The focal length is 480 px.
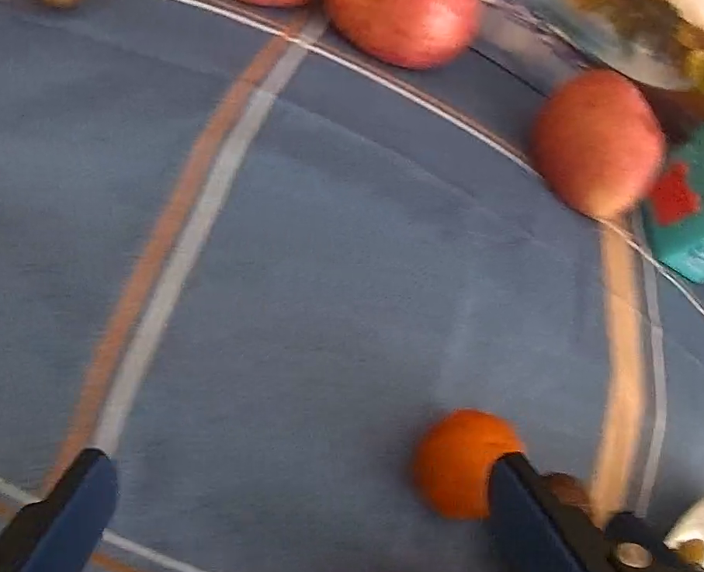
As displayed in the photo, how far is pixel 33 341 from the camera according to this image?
12.0 cm

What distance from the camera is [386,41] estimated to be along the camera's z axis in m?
0.211

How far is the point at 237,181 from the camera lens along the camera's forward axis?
0.166 metres

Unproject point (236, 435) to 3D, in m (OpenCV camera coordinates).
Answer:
(-0.034, 0.045, 0.135)

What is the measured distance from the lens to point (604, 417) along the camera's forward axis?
19.1 cm

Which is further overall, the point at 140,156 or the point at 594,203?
the point at 594,203

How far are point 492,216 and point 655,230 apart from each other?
16.0 centimetres

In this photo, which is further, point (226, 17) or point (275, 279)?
point (226, 17)

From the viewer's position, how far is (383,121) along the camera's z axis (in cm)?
20.6

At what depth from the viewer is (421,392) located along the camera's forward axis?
0.537 feet

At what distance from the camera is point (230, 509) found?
0.413 feet

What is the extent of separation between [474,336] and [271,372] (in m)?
0.080

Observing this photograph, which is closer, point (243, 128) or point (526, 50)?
point (243, 128)

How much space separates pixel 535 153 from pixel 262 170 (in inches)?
6.08

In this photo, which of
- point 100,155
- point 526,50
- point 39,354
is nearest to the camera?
point 39,354

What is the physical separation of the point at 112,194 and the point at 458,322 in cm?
13.5

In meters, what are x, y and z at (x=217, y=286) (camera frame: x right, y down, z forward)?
(-0.043, 0.000, 0.150)

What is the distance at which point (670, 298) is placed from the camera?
25.8 centimetres

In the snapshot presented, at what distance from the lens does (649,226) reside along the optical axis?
283mm

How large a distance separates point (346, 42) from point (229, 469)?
206 millimetres

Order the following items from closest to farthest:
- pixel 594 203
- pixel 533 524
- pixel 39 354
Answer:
pixel 533 524 < pixel 39 354 < pixel 594 203

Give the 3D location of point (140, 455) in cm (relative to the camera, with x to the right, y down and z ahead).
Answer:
(-6.1, 4.9, 12.1)

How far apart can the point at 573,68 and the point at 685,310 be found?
0.572 feet
